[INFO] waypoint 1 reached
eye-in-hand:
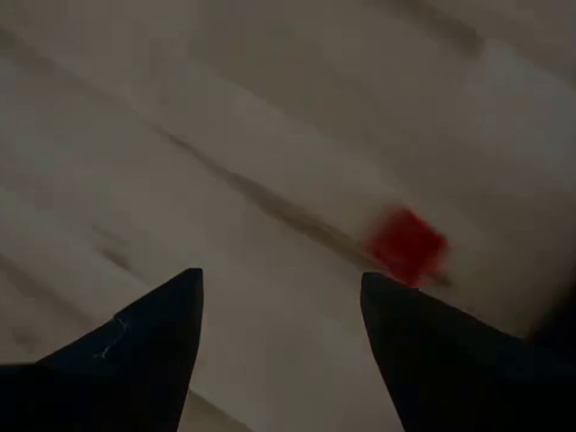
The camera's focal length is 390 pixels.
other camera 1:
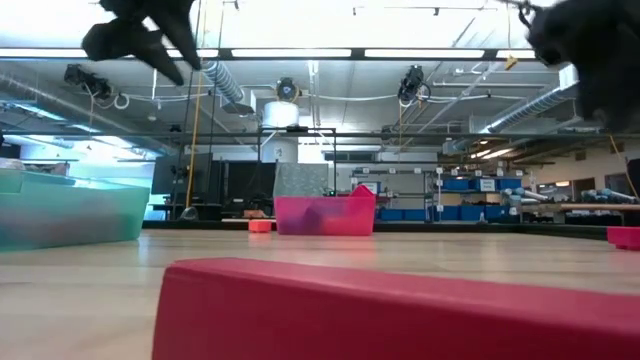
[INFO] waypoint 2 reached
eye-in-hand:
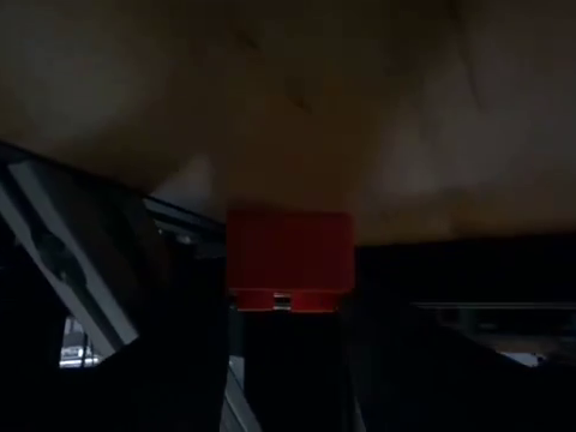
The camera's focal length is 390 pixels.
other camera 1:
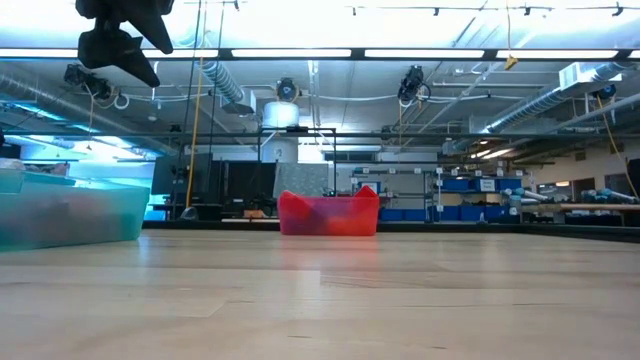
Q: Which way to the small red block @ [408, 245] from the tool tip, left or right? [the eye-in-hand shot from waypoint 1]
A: right
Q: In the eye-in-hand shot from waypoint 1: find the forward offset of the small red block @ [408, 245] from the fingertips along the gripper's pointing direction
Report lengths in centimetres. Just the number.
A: 10
